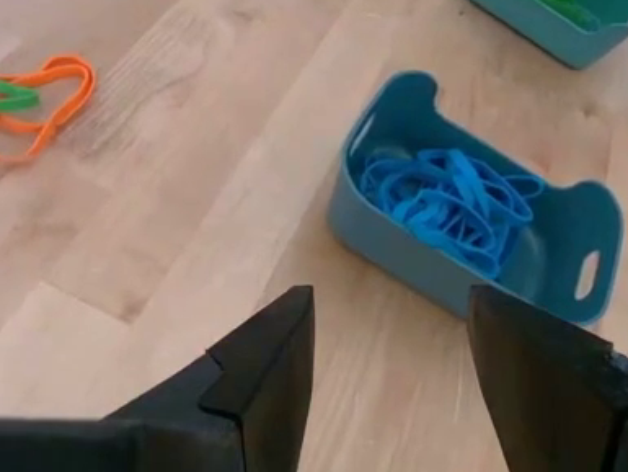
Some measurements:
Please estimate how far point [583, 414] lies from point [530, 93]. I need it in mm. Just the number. 390
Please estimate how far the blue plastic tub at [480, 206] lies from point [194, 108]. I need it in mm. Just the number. 177
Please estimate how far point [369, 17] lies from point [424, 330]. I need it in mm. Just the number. 241
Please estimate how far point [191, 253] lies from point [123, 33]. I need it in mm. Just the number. 153
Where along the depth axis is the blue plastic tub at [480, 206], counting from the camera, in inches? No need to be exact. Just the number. 12
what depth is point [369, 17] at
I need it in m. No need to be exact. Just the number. 0.39
